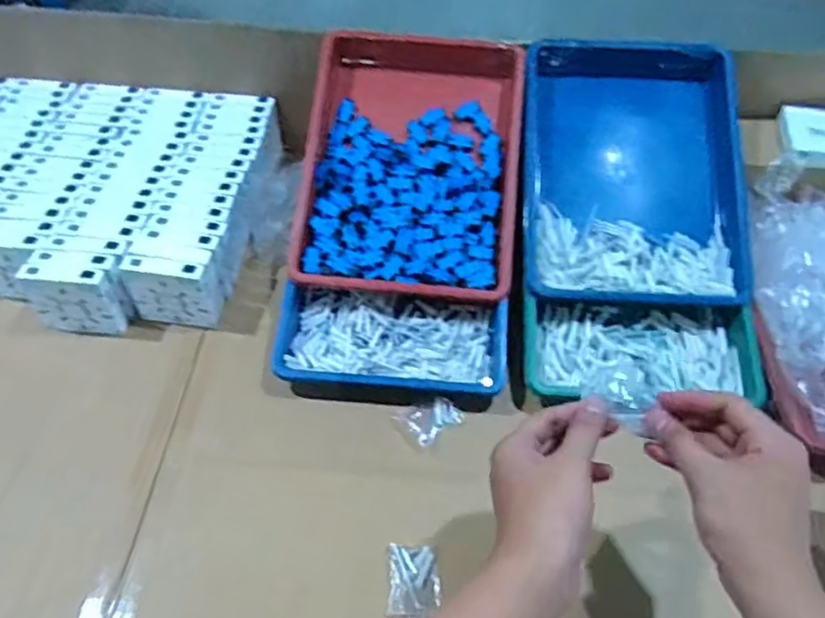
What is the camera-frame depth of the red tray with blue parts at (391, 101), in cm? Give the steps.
Edge pixels: (406, 35), (406, 294)
Actual size across the line of sight ≈ 29.6 cm
Size in pixels = 294 - 35 = 259 px
Focal length ≈ 650 px
Depth = focal length × actual size / size in pixels = 650 × 29.6 / 259 = 74.3 cm
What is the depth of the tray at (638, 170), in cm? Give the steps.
Edge pixels: (637, 44), (637, 303)
Actual size across the line of sight ≈ 29.4 cm
Size in pixels = 303 - 44 = 259 px
Depth = focal length × actual size / size in pixels = 650 × 29.4 / 259 = 73.8 cm
